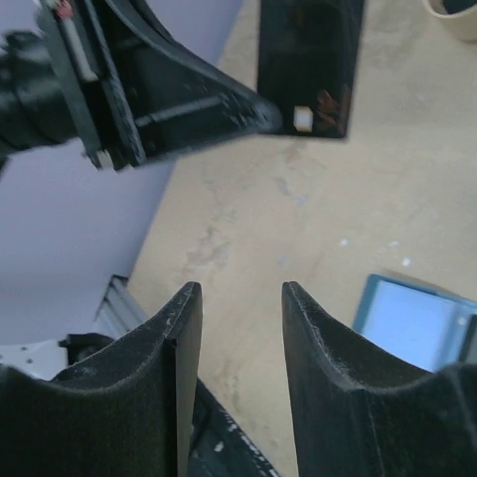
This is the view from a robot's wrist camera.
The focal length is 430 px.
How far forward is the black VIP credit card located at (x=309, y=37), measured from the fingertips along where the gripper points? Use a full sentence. The forward offset of the black VIP credit card located at (x=309, y=37) from the gripper's fingertips along the gripper's pointing direction is 13.8 cm.
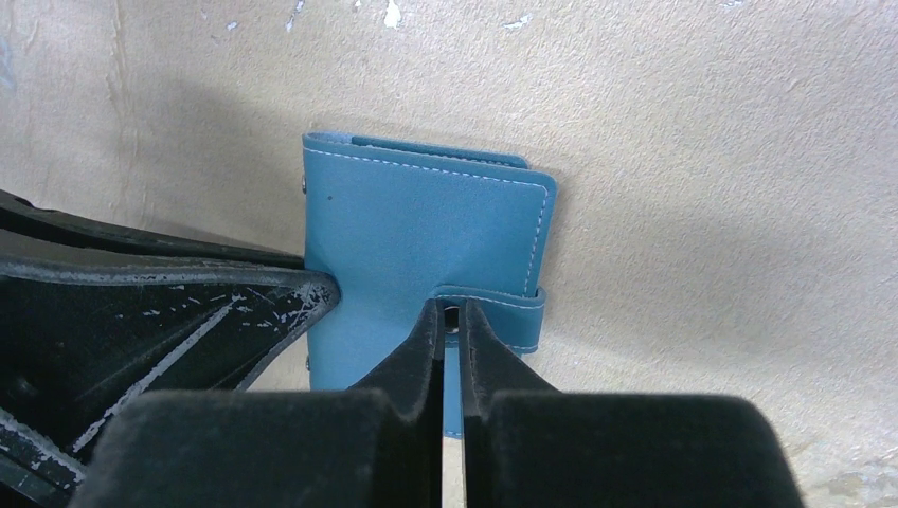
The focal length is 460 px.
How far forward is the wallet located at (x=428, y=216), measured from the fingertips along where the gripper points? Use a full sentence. The forward offset of the wallet located at (x=428, y=216) from the gripper's fingertips along the gripper's pointing direction is 1.8 cm.
